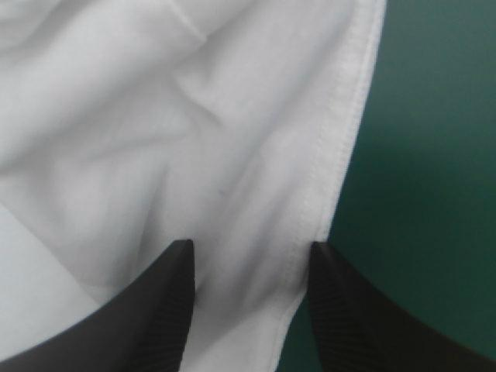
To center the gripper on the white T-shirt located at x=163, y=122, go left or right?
left
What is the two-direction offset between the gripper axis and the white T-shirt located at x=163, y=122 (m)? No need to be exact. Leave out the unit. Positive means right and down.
(-0.03, -0.04)
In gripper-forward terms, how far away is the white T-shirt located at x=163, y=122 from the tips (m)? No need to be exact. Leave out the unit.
0.02
